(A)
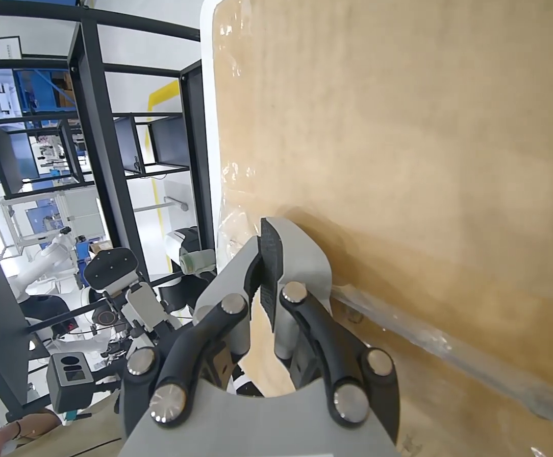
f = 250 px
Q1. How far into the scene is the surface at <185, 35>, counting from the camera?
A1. about 0.528 m

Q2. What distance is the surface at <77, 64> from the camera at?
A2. about 0.617 m

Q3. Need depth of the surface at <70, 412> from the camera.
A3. about 0.232 m

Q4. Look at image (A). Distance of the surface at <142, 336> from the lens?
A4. about 0.262 m

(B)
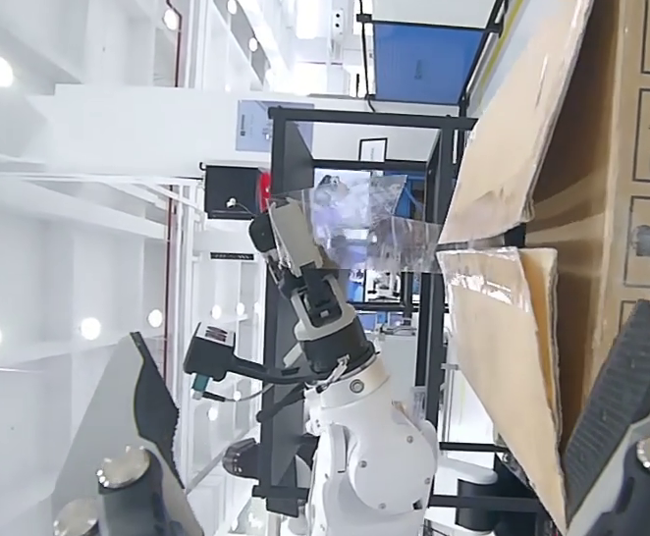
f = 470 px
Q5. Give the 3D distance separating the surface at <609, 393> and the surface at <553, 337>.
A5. about 0.085 m

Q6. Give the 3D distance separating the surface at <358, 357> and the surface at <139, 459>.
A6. about 0.324 m

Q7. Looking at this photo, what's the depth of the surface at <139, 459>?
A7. about 0.079 m

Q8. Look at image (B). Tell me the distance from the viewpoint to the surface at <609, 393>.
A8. about 0.082 m

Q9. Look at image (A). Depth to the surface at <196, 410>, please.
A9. about 0.060 m

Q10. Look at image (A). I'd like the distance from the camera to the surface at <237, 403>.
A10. about 0.062 m

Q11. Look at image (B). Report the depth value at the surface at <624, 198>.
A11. about 0.156 m

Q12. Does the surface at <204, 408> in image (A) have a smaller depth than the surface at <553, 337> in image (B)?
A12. yes

